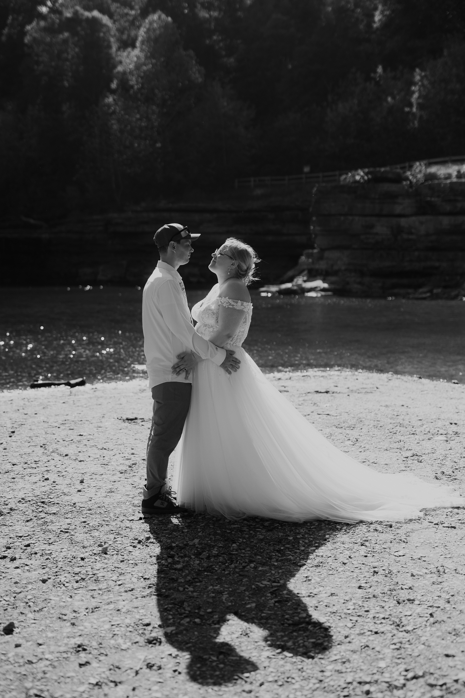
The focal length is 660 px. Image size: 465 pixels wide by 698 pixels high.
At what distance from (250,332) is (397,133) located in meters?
42.8

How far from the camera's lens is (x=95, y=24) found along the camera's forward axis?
6850 cm

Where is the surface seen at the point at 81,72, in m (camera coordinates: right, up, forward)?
(-15.80, 28.98, 68.75)

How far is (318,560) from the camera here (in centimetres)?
528

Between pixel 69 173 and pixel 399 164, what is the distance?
34426mm

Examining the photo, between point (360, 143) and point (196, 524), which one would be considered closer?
point (196, 524)

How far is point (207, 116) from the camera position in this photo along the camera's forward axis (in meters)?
65.1

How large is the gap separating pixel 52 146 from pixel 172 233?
2721 inches

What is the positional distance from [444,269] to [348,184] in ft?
28.4

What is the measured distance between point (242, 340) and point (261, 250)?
49461mm

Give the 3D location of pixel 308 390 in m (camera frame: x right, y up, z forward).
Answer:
(1.58, -0.87, 13.66)

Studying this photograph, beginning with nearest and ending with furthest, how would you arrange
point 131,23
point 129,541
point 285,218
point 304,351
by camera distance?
point 129,541 → point 304,351 → point 285,218 → point 131,23

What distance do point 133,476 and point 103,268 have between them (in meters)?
51.3

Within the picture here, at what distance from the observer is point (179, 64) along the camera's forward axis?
6481cm

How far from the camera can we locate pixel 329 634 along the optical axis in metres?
4.18

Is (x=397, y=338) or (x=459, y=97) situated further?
(x=459, y=97)

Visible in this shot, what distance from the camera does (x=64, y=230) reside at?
59.1 meters

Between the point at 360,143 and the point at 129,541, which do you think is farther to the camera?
the point at 360,143

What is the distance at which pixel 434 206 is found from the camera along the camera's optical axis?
142 ft

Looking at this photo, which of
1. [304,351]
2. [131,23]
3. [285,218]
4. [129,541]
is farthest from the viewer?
[131,23]

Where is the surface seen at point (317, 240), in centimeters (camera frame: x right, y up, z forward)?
(594, 762, 4597)

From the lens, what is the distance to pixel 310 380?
1566 centimetres

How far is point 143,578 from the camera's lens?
5008 millimetres
